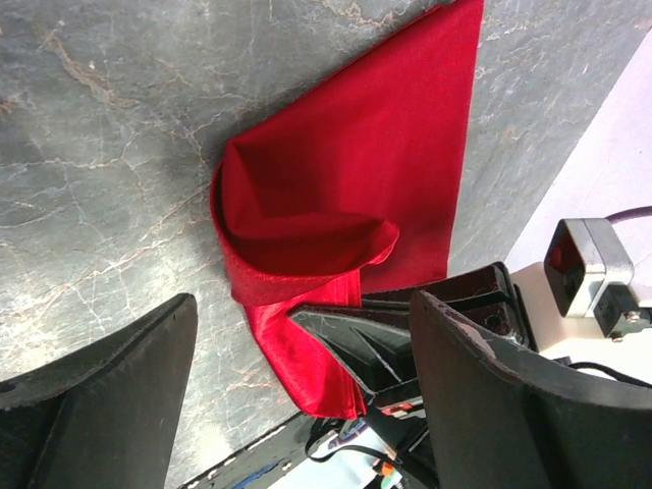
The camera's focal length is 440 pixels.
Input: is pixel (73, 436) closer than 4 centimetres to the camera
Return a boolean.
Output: false
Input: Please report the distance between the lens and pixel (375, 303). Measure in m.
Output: 0.263 metres
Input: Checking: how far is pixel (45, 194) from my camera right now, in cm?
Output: 12.7 centimetres
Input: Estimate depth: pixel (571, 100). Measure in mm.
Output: 439 millimetres
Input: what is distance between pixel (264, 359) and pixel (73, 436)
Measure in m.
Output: 0.226 metres
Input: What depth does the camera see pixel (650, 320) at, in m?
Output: 0.210 metres
